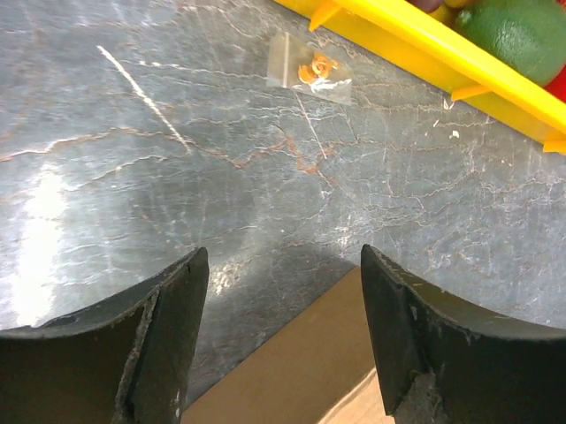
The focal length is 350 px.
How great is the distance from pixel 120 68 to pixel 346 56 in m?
0.140

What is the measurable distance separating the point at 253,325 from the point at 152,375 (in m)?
0.143

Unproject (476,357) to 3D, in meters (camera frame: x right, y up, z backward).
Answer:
(0.033, -0.025, -0.059)

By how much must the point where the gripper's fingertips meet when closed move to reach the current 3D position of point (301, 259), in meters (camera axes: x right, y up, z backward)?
(0.011, -0.012, -0.087)

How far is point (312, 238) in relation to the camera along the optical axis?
23.8 cm

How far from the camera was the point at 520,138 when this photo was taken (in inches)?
12.34

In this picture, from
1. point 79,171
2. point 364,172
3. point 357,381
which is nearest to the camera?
point 357,381

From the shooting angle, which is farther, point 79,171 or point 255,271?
point 255,271

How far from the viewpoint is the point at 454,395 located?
68mm

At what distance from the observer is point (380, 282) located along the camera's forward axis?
11.9 centimetres

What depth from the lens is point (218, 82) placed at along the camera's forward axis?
20.1 centimetres

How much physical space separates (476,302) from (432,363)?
0.910 feet

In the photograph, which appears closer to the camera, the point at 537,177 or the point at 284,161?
the point at 284,161

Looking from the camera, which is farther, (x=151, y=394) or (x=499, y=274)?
(x=499, y=274)

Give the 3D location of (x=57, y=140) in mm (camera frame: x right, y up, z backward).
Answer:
(-116, 36, -173)

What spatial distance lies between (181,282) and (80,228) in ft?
0.336

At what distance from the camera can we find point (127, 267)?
0.193m

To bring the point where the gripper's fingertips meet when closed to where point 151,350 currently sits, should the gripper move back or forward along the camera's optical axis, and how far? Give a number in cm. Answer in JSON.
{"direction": "back", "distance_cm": 6.1}

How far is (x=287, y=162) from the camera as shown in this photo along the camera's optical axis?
8.83 inches

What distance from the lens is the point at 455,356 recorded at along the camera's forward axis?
0.219ft

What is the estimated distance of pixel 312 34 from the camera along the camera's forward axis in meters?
0.221

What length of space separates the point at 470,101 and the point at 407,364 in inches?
9.76

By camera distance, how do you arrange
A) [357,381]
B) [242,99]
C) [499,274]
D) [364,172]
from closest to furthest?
[357,381], [242,99], [364,172], [499,274]

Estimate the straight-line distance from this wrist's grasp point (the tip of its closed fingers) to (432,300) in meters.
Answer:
0.072

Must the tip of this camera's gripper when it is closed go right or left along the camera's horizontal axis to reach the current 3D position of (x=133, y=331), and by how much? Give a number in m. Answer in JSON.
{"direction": "left", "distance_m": 0.033}

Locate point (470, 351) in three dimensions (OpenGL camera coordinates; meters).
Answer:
(0.032, -0.025, -0.061)

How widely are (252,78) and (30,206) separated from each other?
0.138 metres
